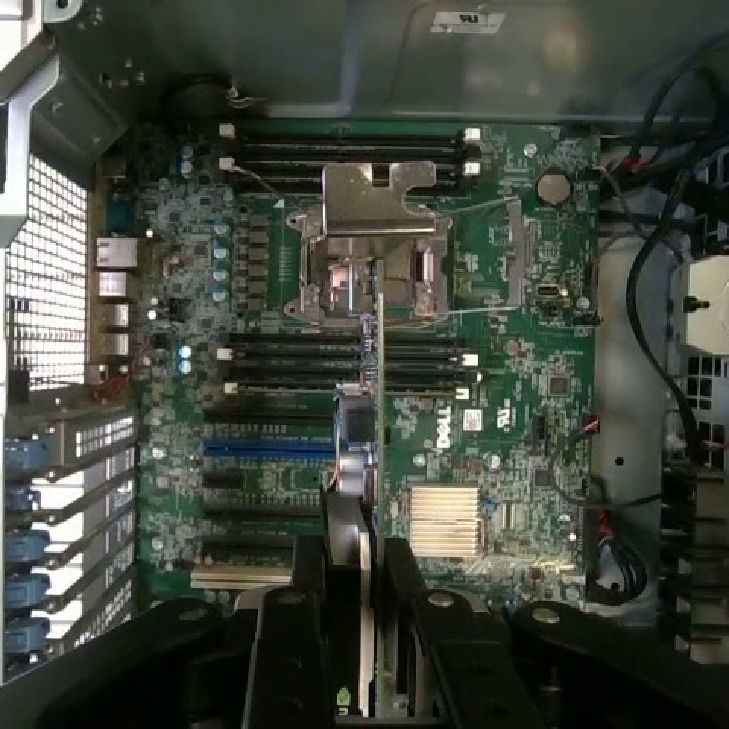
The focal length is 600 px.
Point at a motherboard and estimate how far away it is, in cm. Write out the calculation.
Position in the image: (269, 281)
Endpoints: (136, 362), (593, 364)
Size in the image = sqrt((593 - 136)^2 + (364 - 362)^2) = 457 px
True size: about 28.3 cm
Depth = focal length * true size / size in the image = 600 * 28.3 / 457 = 37.2 cm
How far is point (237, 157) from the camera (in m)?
0.364
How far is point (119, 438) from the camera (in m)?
0.345
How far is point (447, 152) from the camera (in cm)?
36.3
